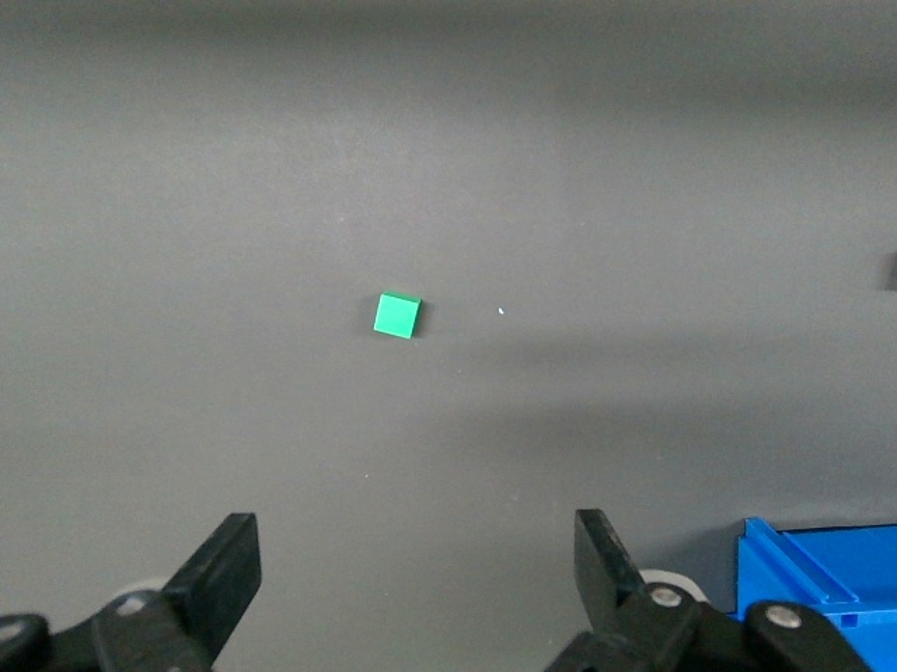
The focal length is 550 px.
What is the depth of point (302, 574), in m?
0.606
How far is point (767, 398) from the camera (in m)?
0.550
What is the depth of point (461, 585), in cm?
60.4
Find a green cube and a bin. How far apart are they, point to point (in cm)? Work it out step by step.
Green cube: pixel (395, 315), depth: about 51.1 cm
Bin: pixel (827, 553), depth: about 53.0 cm
Offset across the image: about 48.2 cm
Depth offset = 53.0 - 51.1 = 1.9 cm
Straight-line distance = sqrt(offset across the image^2 + depth offset^2) = sqrt(48.2^2 + 1.9^2) = 48.2 cm
